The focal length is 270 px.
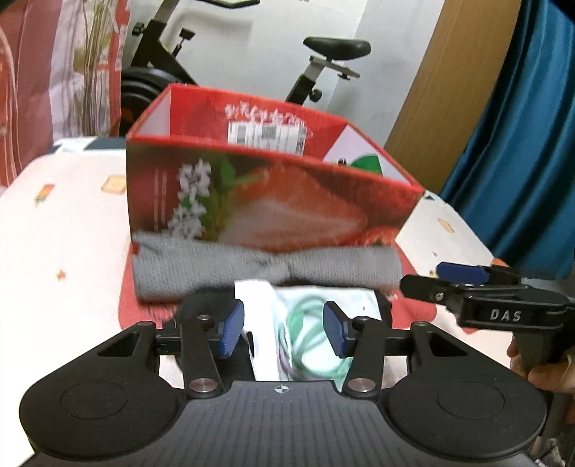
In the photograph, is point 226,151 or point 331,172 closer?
point 226,151

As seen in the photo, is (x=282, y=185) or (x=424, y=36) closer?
(x=282, y=185)

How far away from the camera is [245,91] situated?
108.0cm

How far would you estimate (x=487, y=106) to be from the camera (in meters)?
0.679

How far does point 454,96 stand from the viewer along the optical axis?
2.124 ft

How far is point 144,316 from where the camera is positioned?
0.208 metres

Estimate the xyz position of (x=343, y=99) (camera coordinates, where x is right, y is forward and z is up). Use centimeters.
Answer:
(28.0, 109.7, 65.9)

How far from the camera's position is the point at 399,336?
91mm

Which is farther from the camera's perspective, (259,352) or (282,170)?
(282,170)

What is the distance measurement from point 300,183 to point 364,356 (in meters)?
0.182

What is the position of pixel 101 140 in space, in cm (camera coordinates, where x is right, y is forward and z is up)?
(-35.4, 41.2, 20.0)

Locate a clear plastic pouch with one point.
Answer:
(306, 338)

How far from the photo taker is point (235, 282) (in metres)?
0.232

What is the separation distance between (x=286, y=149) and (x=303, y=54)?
909mm

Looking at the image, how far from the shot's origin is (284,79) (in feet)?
3.541

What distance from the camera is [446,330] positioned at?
11.74 inches

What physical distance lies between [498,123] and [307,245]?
0.994m

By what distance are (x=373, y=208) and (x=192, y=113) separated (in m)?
0.300
